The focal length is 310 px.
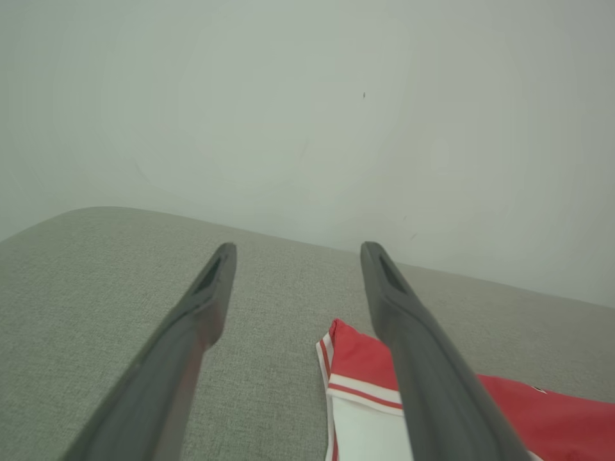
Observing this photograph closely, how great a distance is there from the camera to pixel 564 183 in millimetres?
639

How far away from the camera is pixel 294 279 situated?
0.379 meters

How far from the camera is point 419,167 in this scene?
63.0cm

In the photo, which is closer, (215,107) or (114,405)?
(114,405)

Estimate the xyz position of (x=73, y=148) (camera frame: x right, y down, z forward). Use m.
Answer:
(-0.479, -0.169, 0.609)

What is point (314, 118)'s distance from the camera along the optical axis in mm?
599

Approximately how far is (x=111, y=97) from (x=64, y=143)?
0.480 ft

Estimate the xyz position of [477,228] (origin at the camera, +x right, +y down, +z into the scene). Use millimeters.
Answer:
(369, -3, 675)

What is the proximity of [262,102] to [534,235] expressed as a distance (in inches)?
25.29

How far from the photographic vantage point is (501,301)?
46.2cm

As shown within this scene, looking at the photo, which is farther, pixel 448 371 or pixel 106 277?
pixel 106 277

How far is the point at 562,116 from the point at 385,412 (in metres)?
0.666

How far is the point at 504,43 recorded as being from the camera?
551 millimetres

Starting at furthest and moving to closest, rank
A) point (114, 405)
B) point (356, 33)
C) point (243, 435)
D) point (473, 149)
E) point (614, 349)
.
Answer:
point (473, 149), point (356, 33), point (614, 349), point (243, 435), point (114, 405)

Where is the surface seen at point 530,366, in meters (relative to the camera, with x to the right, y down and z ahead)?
(0.241, 0.147, 0.325)

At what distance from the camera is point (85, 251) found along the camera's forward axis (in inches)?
13.83

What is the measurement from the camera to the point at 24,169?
0.616m

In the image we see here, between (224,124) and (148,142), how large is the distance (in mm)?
160

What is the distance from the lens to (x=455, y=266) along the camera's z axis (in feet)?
2.321

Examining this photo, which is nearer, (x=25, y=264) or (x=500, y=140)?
(x=25, y=264)

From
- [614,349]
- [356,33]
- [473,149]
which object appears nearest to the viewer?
[614,349]

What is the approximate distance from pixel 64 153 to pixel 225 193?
342 mm

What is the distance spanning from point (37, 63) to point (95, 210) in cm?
33.8
